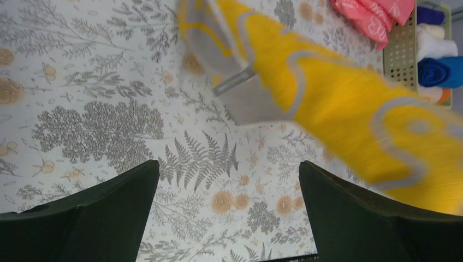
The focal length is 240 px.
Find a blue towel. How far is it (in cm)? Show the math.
Pixel: (439, 71)
Endpoints: (440, 59), (440, 86)
Size in pixels = 86 - 59 = 27 px
Actual size ~ 6.5 cm
Depth = focal length * actual size / size in pixels = 240 * 6.5 / 27 = 57.8 cm
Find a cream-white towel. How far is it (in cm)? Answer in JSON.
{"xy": [436, 48], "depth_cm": 59.0}
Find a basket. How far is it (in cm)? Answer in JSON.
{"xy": [401, 63], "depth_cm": 60.8}
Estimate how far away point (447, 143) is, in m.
0.186
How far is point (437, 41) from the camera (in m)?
0.595
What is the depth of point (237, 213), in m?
0.425
